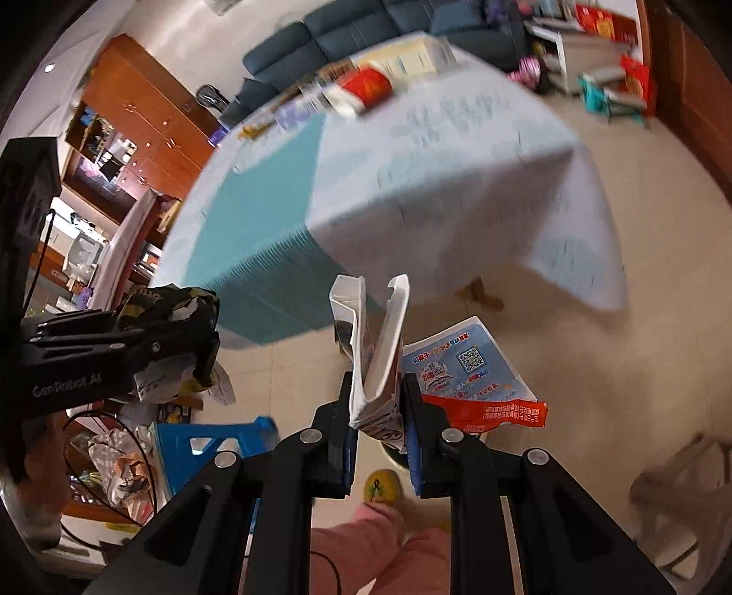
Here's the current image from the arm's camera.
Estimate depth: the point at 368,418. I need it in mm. 95 millimeters
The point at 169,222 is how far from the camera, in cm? 136.2 centimeters
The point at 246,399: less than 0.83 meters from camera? no
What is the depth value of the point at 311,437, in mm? 80 millimeters
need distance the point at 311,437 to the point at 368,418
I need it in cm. 2.3 centimeters
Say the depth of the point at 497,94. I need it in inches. 8.8 inches
